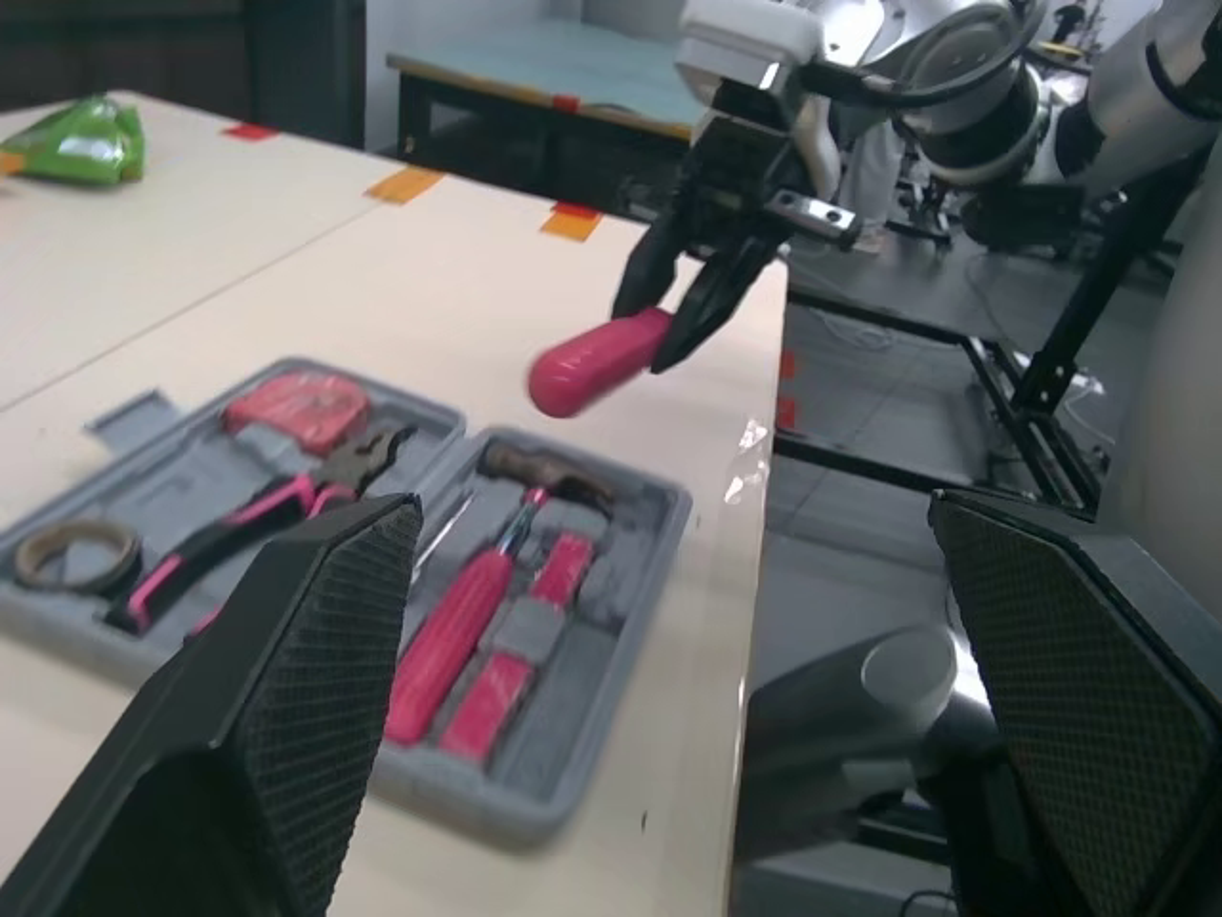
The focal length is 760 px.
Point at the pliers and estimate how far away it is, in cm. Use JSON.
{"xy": [294, 497], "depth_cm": 32.8}
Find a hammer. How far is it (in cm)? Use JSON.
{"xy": [430, 667], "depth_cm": 26.4}
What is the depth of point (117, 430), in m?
0.338
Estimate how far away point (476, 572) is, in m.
0.311
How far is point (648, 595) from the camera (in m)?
0.324
